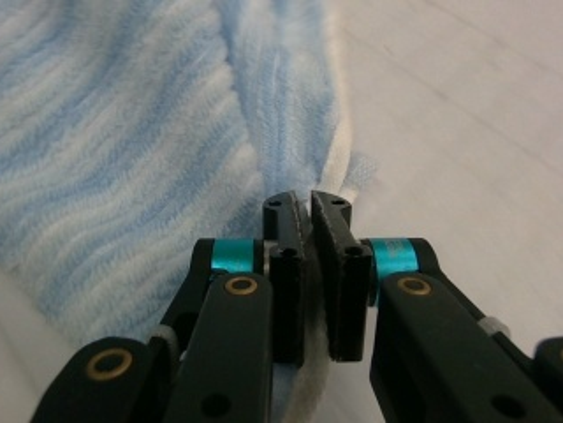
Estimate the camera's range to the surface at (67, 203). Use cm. 10.3 centimeters
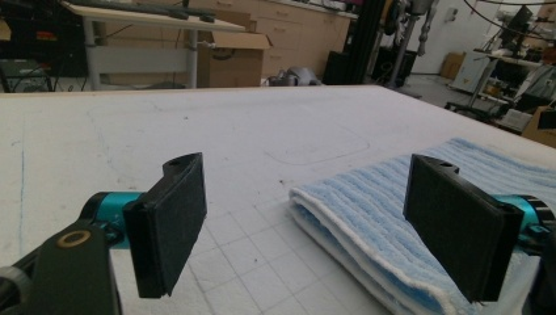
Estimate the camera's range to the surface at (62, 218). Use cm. 17.0 centimeters
